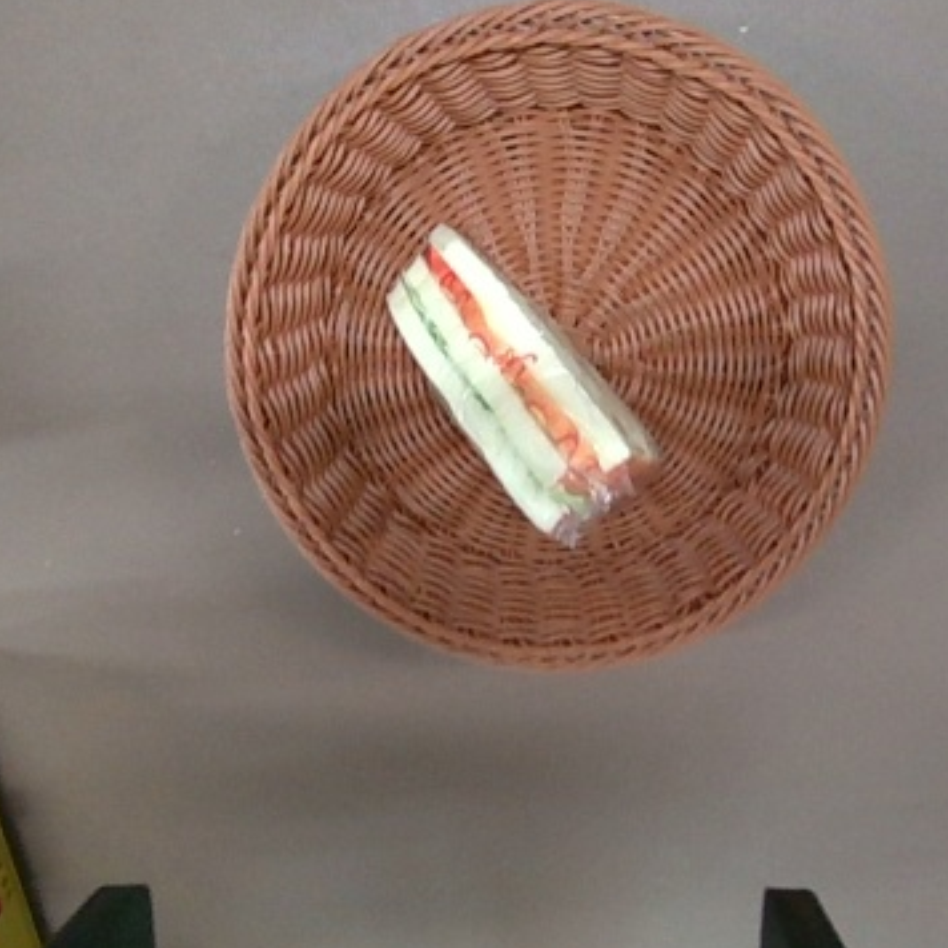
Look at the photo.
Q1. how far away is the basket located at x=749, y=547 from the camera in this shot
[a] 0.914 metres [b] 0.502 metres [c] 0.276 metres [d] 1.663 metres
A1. b

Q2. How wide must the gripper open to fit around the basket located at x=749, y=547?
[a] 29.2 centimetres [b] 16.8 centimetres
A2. a

